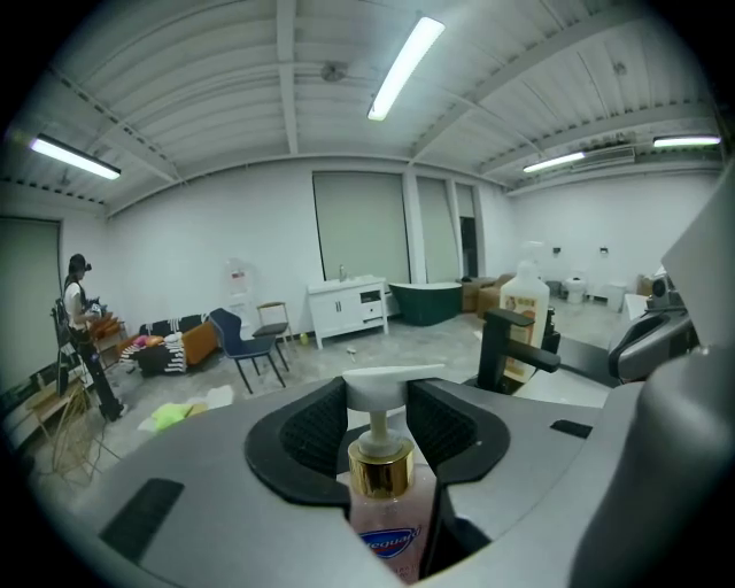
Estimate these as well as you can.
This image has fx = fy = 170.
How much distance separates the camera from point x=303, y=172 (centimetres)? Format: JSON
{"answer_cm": 224.4}
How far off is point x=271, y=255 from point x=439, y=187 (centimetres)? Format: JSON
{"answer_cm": 335.8}
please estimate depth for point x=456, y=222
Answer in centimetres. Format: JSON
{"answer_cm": 325.5}
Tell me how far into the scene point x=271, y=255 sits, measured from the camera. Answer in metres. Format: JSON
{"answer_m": 2.262}
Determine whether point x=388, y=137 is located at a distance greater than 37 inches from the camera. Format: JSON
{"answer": true}
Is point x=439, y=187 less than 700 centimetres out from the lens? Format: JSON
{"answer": true}
